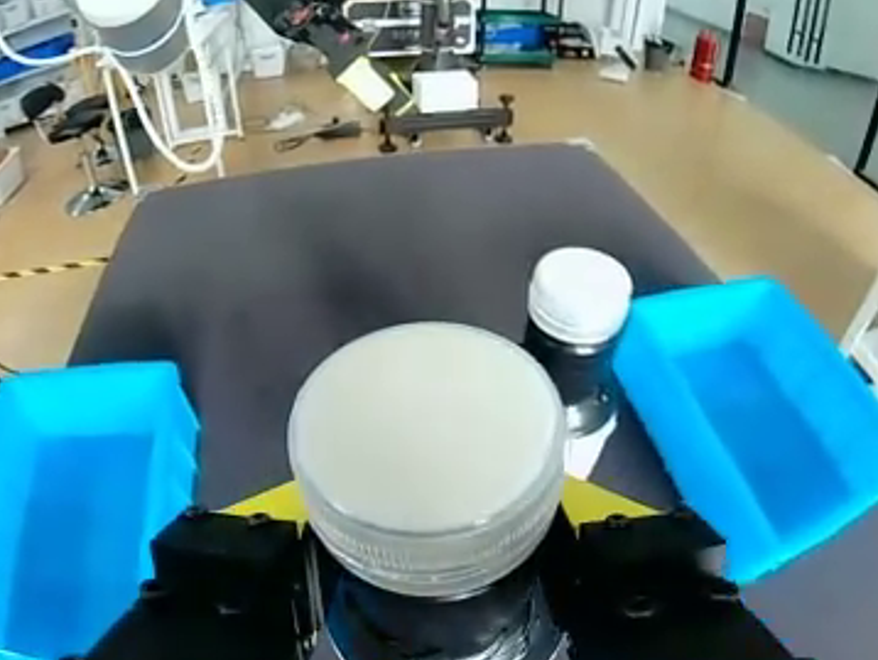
* **true width of the white cap at column 580, row 290:** 40 mm
